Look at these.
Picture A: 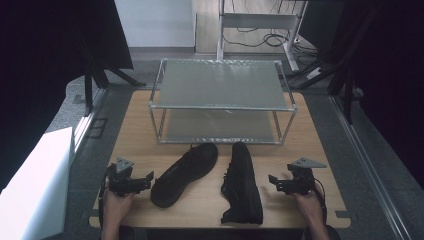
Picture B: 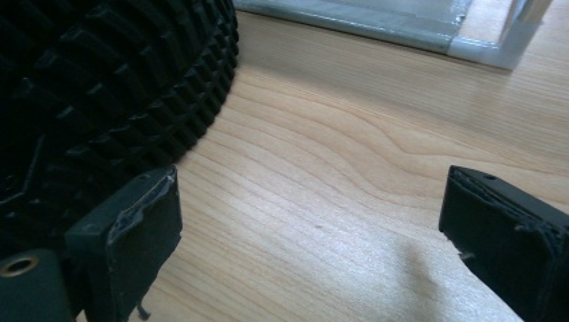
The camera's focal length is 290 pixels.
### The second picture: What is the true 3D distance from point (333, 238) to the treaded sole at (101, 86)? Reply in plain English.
Best guess: 111 millimeters.

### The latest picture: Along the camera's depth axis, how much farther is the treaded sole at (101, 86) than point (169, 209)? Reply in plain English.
The gap is 30 millimeters.

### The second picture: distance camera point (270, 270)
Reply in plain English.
Close to 120 millimeters.

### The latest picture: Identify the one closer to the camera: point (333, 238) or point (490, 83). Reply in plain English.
Point (333, 238) is nearer.

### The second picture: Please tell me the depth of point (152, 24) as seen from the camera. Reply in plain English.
125 millimeters from the camera.

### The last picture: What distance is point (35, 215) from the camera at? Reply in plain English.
103 millimeters or so.

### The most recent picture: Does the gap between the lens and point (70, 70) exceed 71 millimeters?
yes

